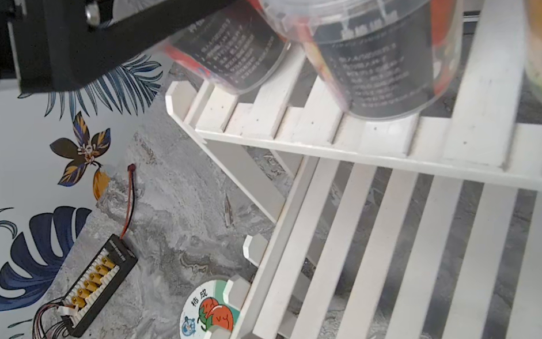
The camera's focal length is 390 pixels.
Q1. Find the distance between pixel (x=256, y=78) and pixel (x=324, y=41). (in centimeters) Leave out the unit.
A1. 8.1

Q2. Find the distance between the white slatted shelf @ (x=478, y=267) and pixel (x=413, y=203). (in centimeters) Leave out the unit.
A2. 6.6

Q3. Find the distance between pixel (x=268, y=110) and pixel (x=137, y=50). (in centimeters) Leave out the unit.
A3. 8.0

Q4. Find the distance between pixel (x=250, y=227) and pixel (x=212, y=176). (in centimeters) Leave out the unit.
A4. 11.6

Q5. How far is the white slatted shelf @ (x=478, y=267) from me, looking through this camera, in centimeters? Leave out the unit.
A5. 26.0

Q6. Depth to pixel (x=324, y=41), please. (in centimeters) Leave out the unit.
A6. 12.9

